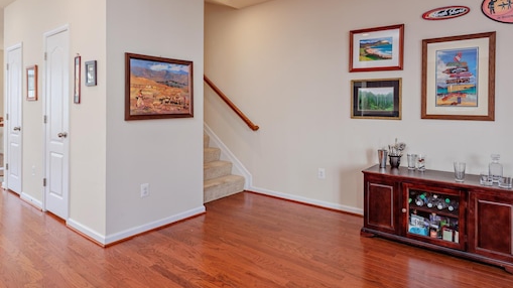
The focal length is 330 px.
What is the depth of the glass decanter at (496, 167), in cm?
286.5
